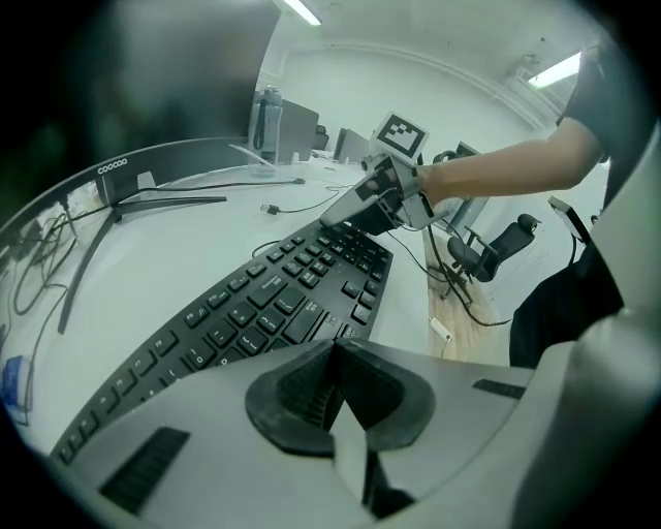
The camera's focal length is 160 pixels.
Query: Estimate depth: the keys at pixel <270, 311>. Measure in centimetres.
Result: The keys at pixel <270, 311> is at a depth of 11.5 centimetres.
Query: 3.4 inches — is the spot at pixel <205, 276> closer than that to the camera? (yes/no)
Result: no
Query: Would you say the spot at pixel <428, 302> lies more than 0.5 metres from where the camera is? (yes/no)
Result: no
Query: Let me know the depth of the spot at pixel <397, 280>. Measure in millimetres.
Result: From the viewpoint of this photo, the spot at pixel <397, 280> is 211 millimetres away.
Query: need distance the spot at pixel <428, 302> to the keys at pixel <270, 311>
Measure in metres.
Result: Taking depth into account, the spot at pixel <428, 302> and the keys at pixel <270, 311> are 0.201 metres apart.
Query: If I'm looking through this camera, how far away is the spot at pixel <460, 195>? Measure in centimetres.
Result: The distance from the camera to the spot at pixel <460, 195> is 19.5 centimetres.
